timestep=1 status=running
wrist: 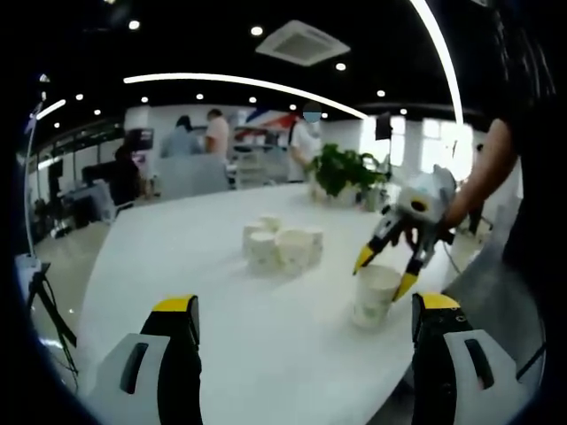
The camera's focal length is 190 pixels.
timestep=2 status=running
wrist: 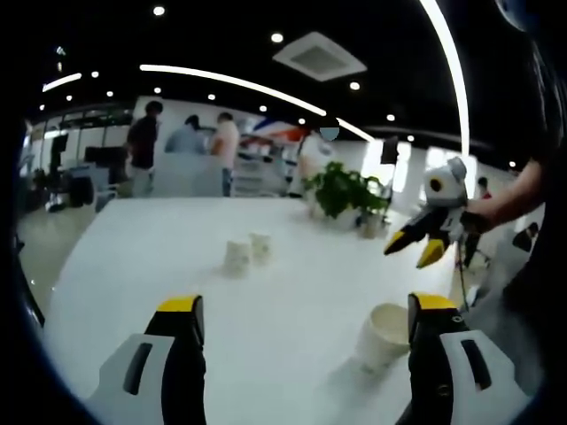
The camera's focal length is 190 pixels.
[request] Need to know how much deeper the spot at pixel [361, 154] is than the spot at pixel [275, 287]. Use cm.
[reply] 536.3 cm
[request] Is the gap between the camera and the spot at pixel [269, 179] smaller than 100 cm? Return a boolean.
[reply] false
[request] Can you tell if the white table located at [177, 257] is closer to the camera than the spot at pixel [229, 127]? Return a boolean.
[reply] true
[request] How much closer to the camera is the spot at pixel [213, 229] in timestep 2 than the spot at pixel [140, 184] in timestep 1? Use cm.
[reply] 94.1 cm
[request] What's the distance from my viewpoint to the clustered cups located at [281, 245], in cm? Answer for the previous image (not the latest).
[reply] 38.3 cm
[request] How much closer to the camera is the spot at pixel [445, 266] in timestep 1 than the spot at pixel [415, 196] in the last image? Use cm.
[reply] 428.3 cm
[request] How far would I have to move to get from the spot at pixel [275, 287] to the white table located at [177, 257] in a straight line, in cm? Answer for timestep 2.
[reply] 26.2 cm
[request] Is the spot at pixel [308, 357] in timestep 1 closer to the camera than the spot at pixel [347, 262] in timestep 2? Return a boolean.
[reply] true
